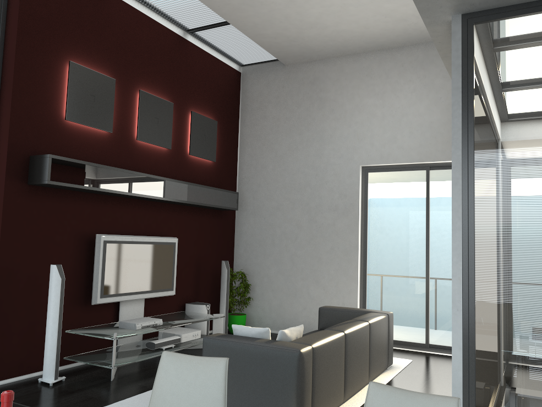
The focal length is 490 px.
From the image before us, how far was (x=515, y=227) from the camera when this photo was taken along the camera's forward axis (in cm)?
239

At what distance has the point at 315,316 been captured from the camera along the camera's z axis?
7693 millimetres

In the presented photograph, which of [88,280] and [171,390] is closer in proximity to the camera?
[171,390]

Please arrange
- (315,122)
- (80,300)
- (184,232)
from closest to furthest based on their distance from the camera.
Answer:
(80,300), (184,232), (315,122)

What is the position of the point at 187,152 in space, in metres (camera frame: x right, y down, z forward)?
(-1.26, -0.78, 7.41)

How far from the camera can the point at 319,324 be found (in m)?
6.24

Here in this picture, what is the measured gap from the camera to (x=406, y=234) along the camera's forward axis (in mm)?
7228

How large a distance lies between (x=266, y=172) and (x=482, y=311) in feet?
20.1

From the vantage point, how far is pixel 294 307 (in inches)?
310

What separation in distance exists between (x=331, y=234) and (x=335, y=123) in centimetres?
177

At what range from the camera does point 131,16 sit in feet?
21.0

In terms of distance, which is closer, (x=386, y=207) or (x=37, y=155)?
(x=37, y=155)

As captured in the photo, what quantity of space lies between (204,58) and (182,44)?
0.54m

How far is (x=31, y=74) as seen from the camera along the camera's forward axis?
16.8 feet

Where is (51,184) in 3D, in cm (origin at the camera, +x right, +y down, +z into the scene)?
(-223, -20, 497)

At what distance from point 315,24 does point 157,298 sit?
14.4 ft

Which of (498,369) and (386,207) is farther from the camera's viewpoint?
(386,207)

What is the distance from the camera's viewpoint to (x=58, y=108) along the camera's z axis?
17.7 feet

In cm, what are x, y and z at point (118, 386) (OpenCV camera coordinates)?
(-151, 180, 482)

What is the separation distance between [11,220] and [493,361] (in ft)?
14.8

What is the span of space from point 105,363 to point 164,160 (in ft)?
9.52

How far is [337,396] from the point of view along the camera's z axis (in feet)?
14.1

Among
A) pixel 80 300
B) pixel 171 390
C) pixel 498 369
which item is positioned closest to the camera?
pixel 171 390
